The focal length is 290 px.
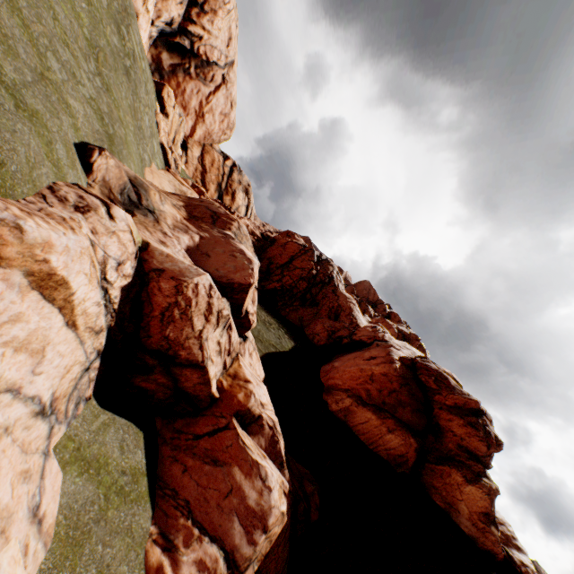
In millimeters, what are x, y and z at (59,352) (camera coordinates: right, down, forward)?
(-5691, 1650, 7184)

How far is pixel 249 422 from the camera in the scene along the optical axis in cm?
1296

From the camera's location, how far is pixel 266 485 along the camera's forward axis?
36.7 ft

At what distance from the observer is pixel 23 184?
7535 millimetres

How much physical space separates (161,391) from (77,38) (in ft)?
53.9

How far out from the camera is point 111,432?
917 cm

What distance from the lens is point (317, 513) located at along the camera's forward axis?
1451cm

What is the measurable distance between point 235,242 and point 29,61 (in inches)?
407

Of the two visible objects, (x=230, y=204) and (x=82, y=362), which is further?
(x=230, y=204)

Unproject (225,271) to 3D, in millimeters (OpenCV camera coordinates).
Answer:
(-3075, -786, 14367)

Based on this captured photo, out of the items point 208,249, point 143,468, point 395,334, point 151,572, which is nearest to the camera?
point 151,572

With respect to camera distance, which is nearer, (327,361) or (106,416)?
(106,416)

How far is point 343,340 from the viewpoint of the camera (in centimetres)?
3200

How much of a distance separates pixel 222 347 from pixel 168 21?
4389 centimetres

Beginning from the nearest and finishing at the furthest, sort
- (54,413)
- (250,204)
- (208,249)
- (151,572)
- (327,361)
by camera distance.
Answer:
1. (54,413)
2. (151,572)
3. (208,249)
4. (327,361)
5. (250,204)

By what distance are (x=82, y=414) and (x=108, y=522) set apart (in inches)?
115

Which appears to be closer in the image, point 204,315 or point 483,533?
point 204,315

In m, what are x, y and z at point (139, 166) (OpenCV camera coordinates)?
(-9.91, -8.10, 19.28)

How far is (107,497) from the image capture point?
798 centimetres

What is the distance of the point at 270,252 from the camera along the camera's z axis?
40406 millimetres

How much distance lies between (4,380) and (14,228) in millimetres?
3032

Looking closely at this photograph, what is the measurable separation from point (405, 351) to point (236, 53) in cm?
5461

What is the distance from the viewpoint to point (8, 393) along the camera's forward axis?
19.0ft
